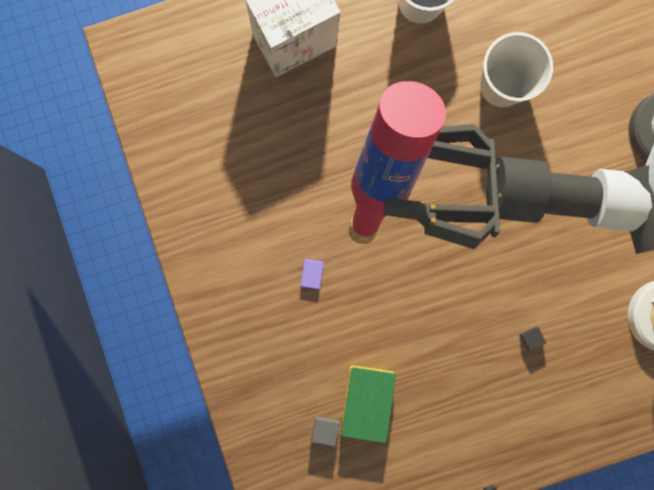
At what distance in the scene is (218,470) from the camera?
2.280 m

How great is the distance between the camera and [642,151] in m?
1.432

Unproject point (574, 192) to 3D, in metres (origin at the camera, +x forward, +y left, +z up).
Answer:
(1.105, -0.243, 0.052)

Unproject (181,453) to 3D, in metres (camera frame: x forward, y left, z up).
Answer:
(2.280, 0.296, -0.425)

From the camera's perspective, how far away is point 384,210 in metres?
1.084

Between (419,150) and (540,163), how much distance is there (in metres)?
0.160

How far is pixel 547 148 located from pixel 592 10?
0.192 m

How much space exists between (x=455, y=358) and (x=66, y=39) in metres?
1.272

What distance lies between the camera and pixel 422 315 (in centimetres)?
144.4

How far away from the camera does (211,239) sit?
4.743 ft

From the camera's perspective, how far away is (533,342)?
4.662ft

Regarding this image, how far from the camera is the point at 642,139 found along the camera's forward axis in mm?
1427

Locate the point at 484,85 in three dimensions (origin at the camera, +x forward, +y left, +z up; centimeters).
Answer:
(140.0, -19.6, 20.0)

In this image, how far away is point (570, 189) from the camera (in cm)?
110.5

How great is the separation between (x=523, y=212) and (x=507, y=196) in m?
0.025

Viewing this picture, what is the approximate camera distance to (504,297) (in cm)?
144.7
